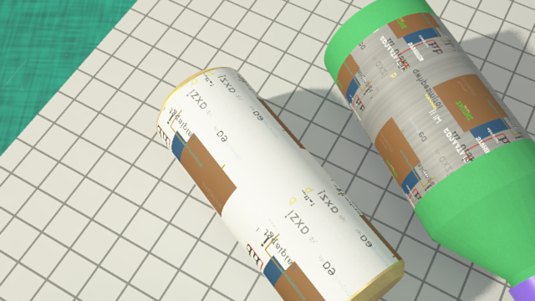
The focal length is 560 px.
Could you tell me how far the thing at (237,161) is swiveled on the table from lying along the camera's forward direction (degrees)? 37
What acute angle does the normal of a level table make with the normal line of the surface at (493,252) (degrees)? 66
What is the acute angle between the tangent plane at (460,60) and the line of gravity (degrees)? 64
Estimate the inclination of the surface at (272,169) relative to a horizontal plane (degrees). 0
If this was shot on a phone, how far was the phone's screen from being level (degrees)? 28
